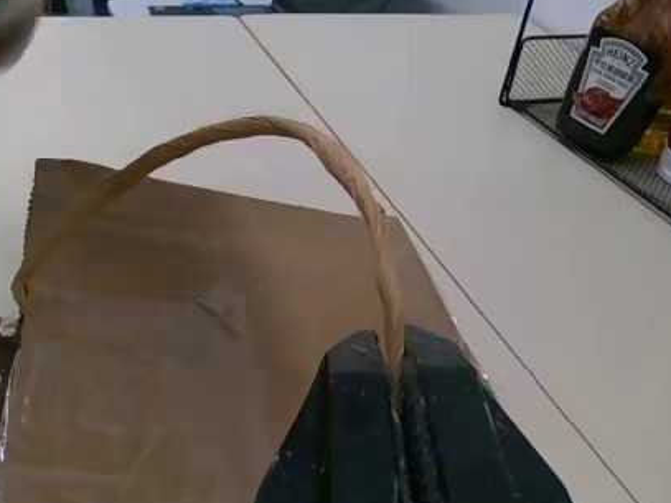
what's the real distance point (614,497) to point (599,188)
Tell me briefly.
The distance is about 11.7 inches.
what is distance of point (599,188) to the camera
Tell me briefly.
Maybe 20.4 inches.
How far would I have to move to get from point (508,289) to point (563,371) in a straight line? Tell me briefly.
Just about 2.7 inches.
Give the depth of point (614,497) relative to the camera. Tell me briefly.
Roughly 11.0 inches from the viewpoint.
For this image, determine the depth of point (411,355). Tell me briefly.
Somewhere near 3.2 inches.
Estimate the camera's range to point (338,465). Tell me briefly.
Looks like 2.5 inches.
